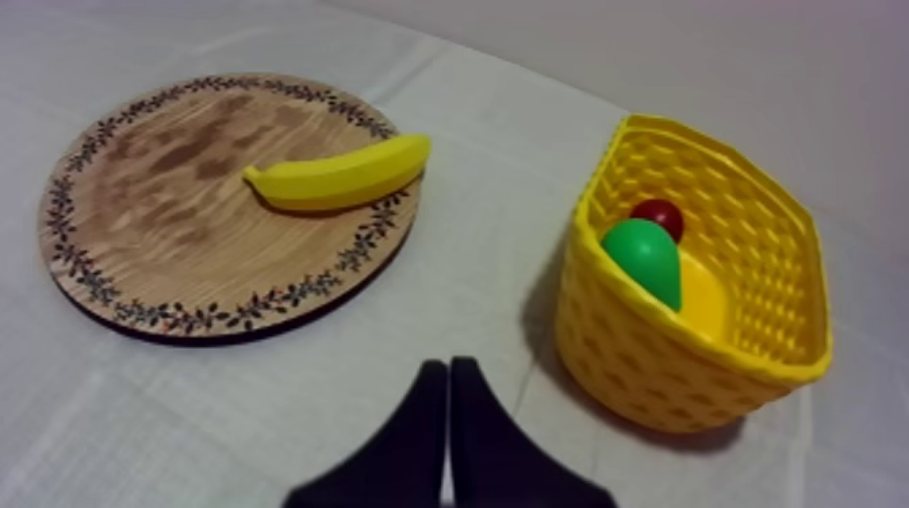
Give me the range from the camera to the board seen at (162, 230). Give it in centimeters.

31.9 cm

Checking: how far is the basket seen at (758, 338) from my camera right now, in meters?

0.335 m

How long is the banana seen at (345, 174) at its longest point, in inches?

4.8 in

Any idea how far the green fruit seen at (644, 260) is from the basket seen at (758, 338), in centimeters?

10.8 cm

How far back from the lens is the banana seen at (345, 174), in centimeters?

34.3 cm

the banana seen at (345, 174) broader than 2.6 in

No

